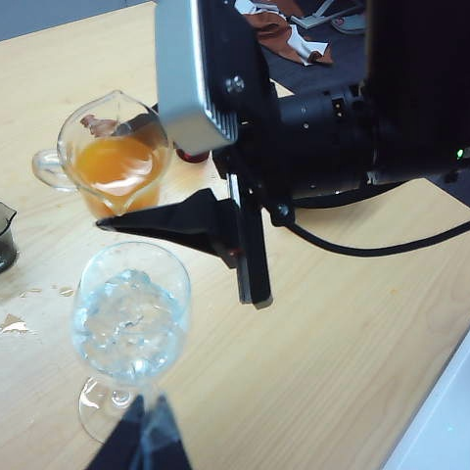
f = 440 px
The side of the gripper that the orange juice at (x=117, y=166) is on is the left.
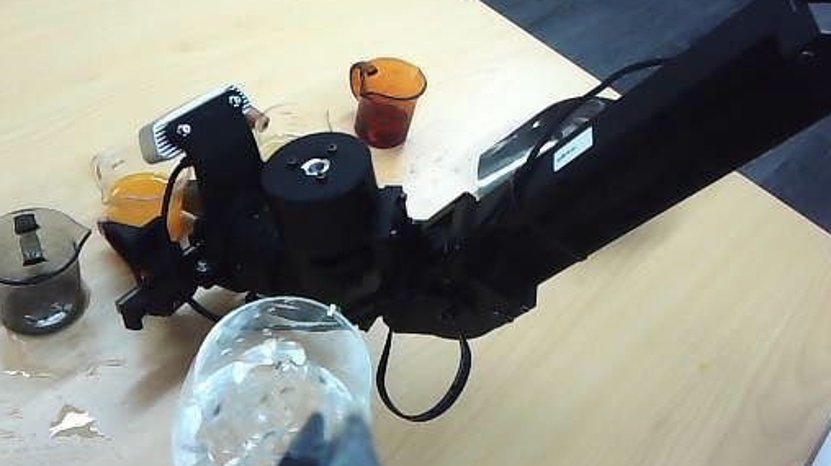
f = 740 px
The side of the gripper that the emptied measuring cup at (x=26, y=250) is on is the left.
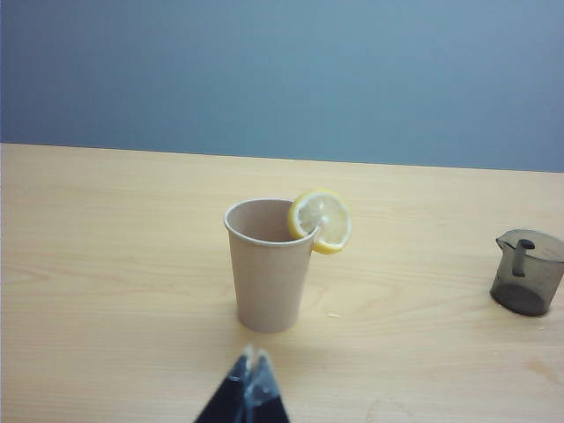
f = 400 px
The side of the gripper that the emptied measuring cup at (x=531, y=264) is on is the right.
